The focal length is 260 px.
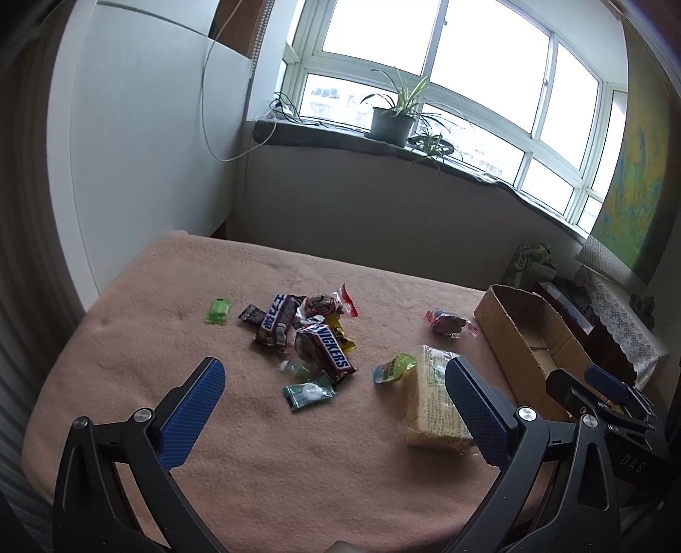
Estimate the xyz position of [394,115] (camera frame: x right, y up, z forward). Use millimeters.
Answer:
(186, 525, 687)

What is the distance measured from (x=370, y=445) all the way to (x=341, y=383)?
0.072 metres

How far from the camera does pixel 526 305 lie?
15.58 inches

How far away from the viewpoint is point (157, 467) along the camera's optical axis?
42 millimetres

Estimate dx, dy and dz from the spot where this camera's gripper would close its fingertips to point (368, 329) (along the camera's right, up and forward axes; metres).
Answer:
(0.042, -0.024, 0.197)

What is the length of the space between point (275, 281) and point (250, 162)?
546mm

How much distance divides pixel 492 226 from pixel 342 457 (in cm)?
94.8

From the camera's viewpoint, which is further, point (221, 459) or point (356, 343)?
point (356, 343)

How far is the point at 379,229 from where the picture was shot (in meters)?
0.856

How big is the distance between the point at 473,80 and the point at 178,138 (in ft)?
5.538

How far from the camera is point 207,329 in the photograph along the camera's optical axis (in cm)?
26.6

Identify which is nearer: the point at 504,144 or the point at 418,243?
the point at 418,243

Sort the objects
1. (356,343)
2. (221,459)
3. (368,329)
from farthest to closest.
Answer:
(368,329) > (356,343) > (221,459)

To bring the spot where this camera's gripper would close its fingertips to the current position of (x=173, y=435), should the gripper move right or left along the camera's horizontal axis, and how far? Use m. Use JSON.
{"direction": "left", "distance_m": 0.051}

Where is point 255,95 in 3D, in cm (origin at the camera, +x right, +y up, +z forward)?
(-24.9, 58.5, 63.7)

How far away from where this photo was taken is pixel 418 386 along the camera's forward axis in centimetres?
22.7

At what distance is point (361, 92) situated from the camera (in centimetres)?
121.1

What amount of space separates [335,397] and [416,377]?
0.082 meters

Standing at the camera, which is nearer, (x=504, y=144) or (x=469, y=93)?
(x=469, y=93)

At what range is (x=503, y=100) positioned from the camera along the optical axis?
1.142m

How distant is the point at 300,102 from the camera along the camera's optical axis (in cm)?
122.9

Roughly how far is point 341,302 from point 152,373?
228 mm

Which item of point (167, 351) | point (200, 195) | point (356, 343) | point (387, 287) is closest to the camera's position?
point (167, 351)

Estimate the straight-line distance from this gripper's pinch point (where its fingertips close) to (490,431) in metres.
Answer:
0.085

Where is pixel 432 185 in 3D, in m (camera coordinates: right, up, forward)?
(0.314, 0.314, 0.764)

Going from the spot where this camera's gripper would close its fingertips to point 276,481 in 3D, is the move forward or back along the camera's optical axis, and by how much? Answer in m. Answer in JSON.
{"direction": "forward", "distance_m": 0.026}

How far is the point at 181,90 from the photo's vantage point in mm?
305
